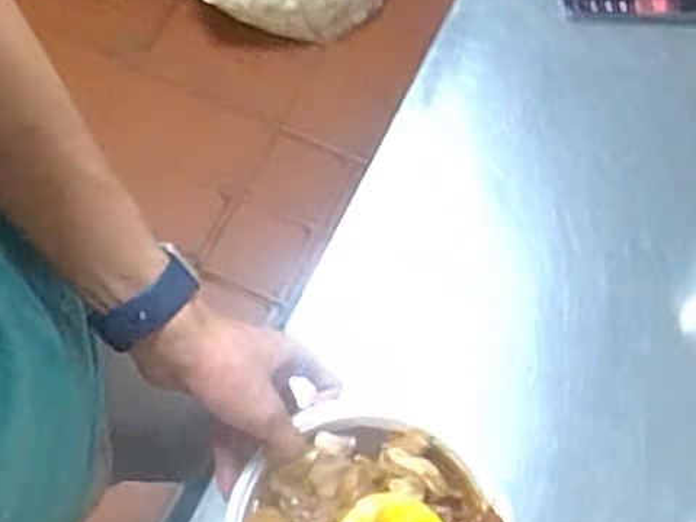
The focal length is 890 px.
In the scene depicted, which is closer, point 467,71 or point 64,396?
point 64,396

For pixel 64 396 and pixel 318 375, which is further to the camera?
pixel 318 375

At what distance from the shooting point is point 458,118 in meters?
0.715

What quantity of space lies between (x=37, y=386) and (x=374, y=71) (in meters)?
1.356

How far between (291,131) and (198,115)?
178mm

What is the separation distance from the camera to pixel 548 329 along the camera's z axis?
665 millimetres

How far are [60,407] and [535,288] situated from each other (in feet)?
1.202

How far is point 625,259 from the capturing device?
0.680m

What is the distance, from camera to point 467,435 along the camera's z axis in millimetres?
624

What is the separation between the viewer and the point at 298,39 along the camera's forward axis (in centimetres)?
171.6

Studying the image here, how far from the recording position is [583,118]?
0.715m

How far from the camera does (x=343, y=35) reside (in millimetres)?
1718

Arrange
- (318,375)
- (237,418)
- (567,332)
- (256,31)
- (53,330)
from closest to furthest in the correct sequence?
(53,330) → (237,418) → (318,375) → (567,332) → (256,31)

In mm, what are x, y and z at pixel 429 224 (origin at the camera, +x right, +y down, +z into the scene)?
(64, -29, 699)

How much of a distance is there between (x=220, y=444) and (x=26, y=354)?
0.145 metres

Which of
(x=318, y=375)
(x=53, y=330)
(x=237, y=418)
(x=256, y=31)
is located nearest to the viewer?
(x=53, y=330)

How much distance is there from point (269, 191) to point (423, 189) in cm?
85.5

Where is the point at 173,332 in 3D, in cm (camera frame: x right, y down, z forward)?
(-9.3, 3.8, 47.6)

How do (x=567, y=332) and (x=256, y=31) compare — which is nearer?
(x=567, y=332)

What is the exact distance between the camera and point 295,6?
5.095ft

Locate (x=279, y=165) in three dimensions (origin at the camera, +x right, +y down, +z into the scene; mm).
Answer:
(-121, -171, 1573)

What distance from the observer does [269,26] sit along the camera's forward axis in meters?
1.688

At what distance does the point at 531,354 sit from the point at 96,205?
0.353 m
